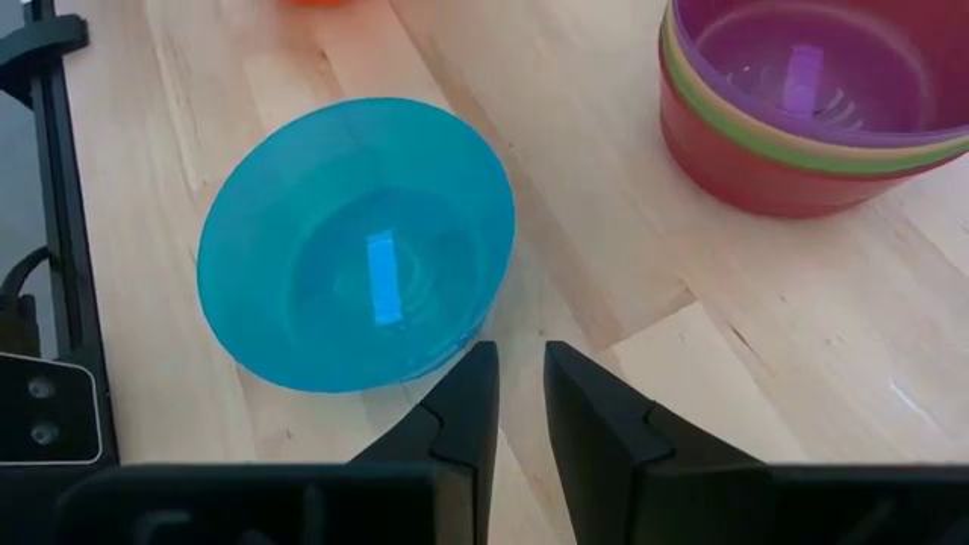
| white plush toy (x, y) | not found |
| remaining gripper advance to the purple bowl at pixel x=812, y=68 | 0.14 m |
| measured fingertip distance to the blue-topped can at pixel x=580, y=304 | no blue-topped can visible |
